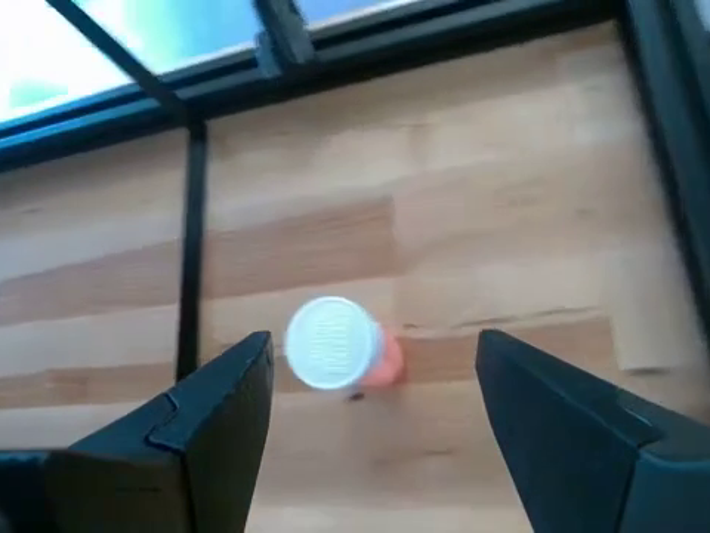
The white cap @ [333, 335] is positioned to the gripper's left.
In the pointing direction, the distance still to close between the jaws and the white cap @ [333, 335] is 0.03m.
